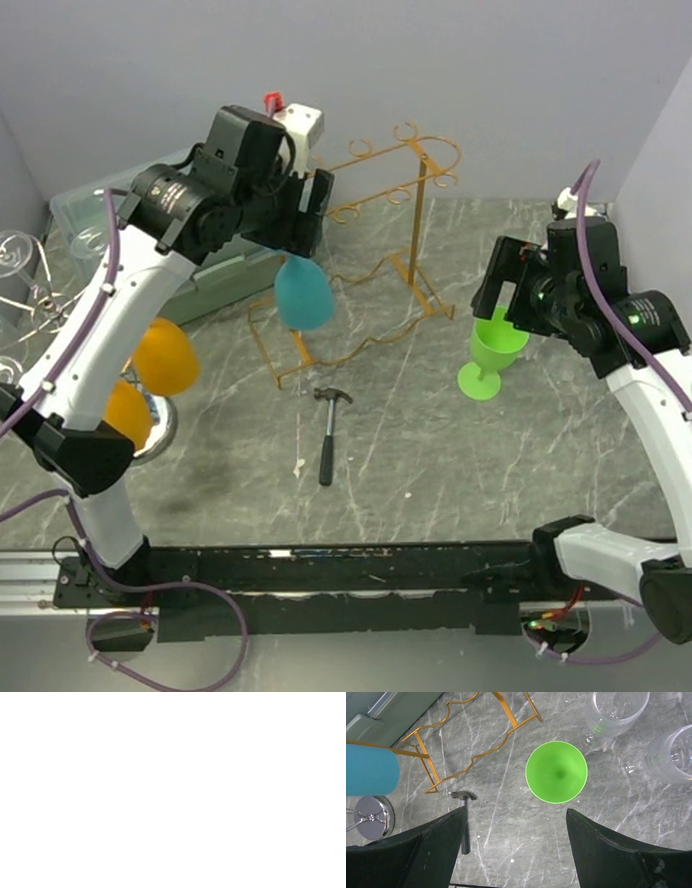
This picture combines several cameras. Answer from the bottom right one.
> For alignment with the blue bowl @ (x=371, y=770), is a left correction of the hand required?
yes
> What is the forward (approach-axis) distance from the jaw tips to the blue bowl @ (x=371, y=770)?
106 mm
